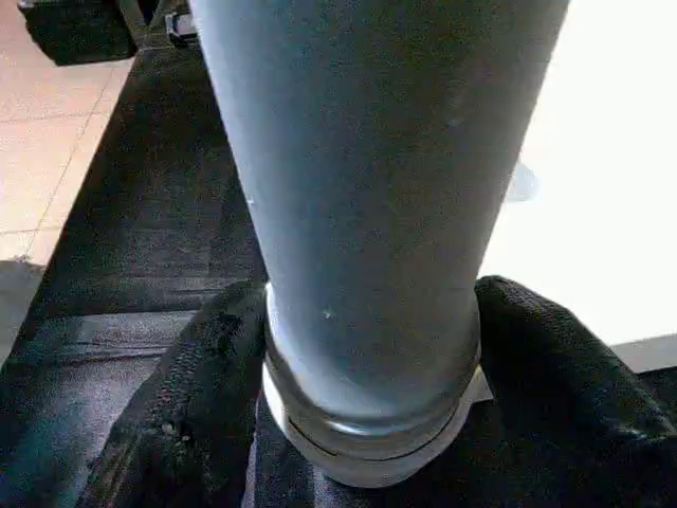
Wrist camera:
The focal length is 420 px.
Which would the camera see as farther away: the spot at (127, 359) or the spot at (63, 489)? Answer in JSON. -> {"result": "spot at (127, 359)"}
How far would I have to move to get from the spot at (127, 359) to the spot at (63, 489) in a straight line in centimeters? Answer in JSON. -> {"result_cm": 4.9}
